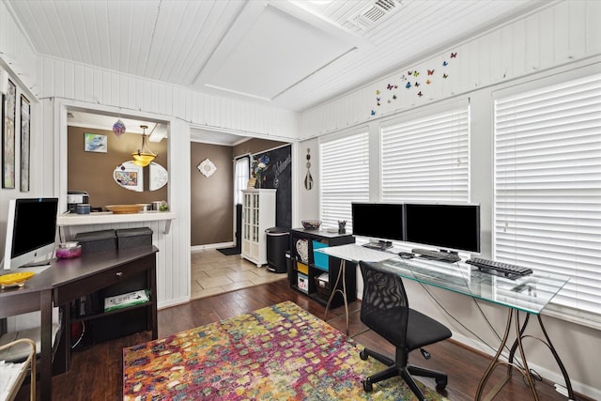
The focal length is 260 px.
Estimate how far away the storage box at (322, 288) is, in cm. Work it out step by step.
Endpoints: (322, 272), (324, 300)
Real size ≈ 35.6 cm
Apparent size = √((324 - 322)² + (300 - 272)²) = 28 px
Depth = focal length · real size / apparent size = 260 · 35.6 / 28 = 330.6 cm
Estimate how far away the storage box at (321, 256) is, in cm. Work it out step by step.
Endpoints: (320, 241), (321, 269)
Real size ≈ 35.9 cm
Apparent size = √((321 - 320)² + (269 - 241)²) = 28 px
Depth = focal length · real size / apparent size = 260 · 35.9 / 28 = 333.4 cm
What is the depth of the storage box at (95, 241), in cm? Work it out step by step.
Endpoints: (74, 240), (116, 235)
Real size ≈ 39.2 cm
Apparent size = √((116 - 74)² + (240 - 235)²) = 42 px
Depth = focal length · real size / apparent size = 260 · 39.2 / 42 = 242.7 cm
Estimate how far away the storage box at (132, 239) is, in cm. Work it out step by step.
Endpoints: (116, 239), (152, 235)
Real size ≈ 36.7 cm
Apparent size = √((152 - 116)² + (239 - 235)²) = 36 px
Depth = focal length · real size / apparent size = 260 · 36.7 / 36 = 265.1 cm
